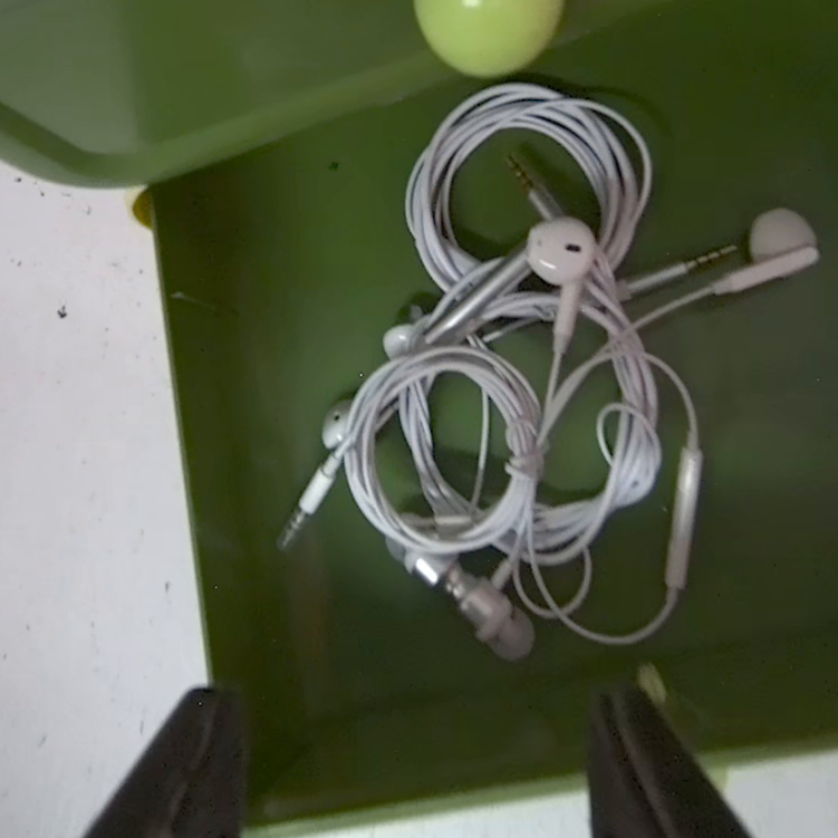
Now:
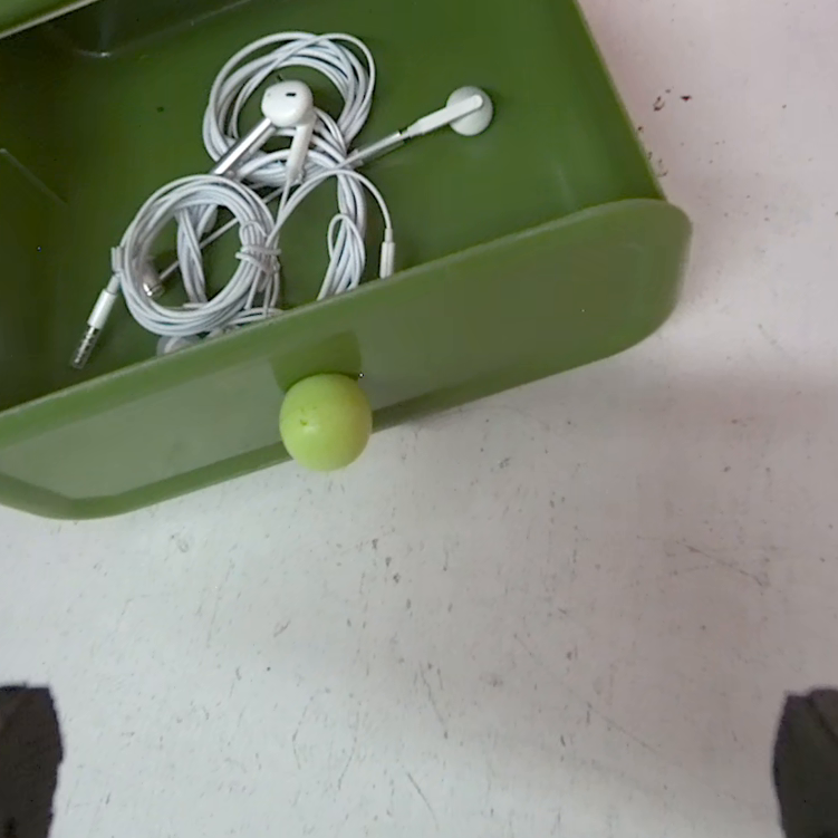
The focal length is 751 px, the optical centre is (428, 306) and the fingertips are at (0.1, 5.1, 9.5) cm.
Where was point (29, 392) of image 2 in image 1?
[256, 602]
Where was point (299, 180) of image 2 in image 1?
[572, 355]
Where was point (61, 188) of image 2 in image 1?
[226, 294]
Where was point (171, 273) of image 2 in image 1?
[395, 445]
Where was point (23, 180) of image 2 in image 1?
[199, 312]
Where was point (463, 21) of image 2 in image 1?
[768, 90]
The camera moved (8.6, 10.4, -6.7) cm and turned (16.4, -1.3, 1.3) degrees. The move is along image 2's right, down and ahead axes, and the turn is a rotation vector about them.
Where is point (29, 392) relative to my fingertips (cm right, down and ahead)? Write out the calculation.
In image 1: (256, 602)
Lens distortion: small
Corrected for the turn = (256, 602) rotated by (-16.4, 1.3, -1.3) degrees = (255, 893)
Shift in y = 893 − 392 = 501 px
Pixels from centre = 893 − 306 = 587 px
Depth = (focal length × move down − pixels from centre × move ahead) / shift = (751 × 10.4 − 587 × (-6.7)) / 501 = (7810.4 − (-3932.9)) / 501 = 11743.3 / 501 = 23.4 cm
Right of the camera ≈ -12.4 cm
Down from the camera ≈ 2.5 cm
Offset = (right, down, depth) − fingertips = (-12.4, 2.5, 23.4) − (0.1, 5.1, 9.5) = (-12.5, -2.6, 13.9) cm
Is that point where the fingertips would close? no
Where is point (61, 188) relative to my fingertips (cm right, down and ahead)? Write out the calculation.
In image 1: (226, 294)
Lens distortion: small
Corrected for the turn = (226, 294) rotated by (-16.4, 1.3, -1.3) degrees = (239, 518)
Shift in y = 518 − 188 = 330 px
Pixels from centre = 518 − 306 = 212 px
Depth = (focal length × move down − pixels from centre × move ahead) / shift = (751 × 10.4 − 212 × (-6.7)) / 330 = (7810.4 − (-1420.4)) / 330 = 9230.8 / 330 = 28.0 cm
Right of the camera ≈ -13.6 cm
Down from the camera ≈ -4.1 cm
Offset = (right, down, depth) − fingertips = (-13.6, -4.1, 28.0) − (0.1, 5.1, 9.5) = (-13.7, -9.2, 18.5) cm
Is that point where the fingertips would close? no
